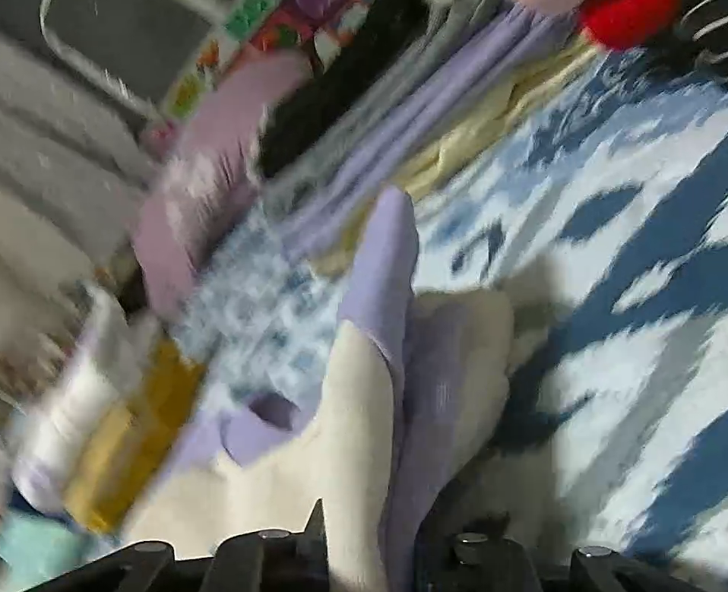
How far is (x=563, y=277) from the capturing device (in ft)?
0.703

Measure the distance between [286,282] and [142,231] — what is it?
3.355 ft

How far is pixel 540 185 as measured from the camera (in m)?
0.277

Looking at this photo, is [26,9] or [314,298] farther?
[26,9]

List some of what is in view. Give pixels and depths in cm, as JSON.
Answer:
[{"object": "pink pillow", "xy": [211, 185], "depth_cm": 126.7}]

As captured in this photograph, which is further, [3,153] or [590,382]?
[3,153]

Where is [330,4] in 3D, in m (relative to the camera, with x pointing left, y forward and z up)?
(0.100, 1.548, 0.886)

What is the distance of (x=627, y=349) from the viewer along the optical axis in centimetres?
16.3

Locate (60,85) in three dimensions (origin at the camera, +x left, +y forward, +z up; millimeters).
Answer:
(1031, 1659, 760)

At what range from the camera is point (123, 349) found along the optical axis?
1.866 ft

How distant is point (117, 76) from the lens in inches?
66.07

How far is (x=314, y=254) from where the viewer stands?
42.6 centimetres

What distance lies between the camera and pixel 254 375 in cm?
46.9

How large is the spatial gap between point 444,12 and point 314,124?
0.430 feet

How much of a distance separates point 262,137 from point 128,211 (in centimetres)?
163.4

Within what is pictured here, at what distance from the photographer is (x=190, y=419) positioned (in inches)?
22.91

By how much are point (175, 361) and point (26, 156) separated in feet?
5.238

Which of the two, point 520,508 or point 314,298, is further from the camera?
point 314,298
